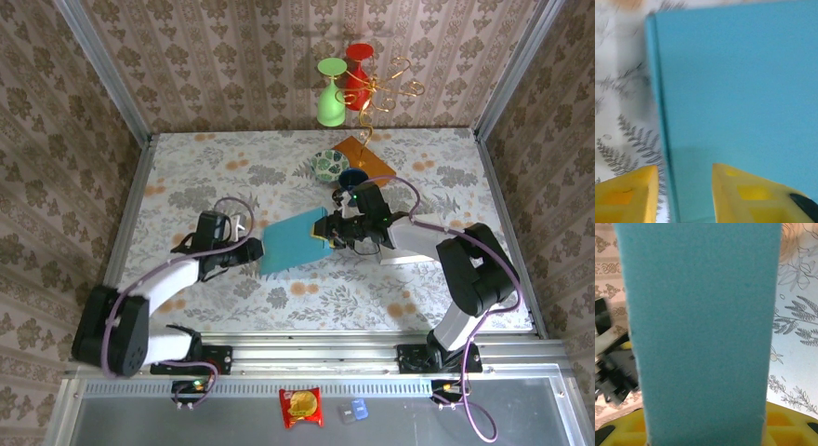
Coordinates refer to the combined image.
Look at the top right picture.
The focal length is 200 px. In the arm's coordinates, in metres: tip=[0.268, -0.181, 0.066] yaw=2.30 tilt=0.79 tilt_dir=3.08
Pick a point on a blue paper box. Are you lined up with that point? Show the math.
Blue paper box: pixel (751, 82)
Going straight down, the gripper lands at: (640, 156)
Error right in the image ≈ 0.041 m
Error up in the image ≈ 0.047 m
Image right, in the arm's axes = (cos(yaw), sin(yaw)) = (cos(2.30), sin(2.30)) = (-0.666, 0.746)
Image up, in the arm's axes = (-sin(yaw), cos(yaw)) = (-0.746, -0.666)
Move = error right × image right + error up × image up = 0.041 × (-0.666, 0.746) + 0.047 × (-0.746, -0.666) = (-0.062, -0.001) m
Target = tip + move = (0.268, -0.181) + (-0.062, -0.001) = (0.206, -0.182) m
Distance to move = √((-0.062)² + (-0.001)²) = 0.062 m
Lined up (within 0.02 m)? 0.062 ≥ 0.02, so no
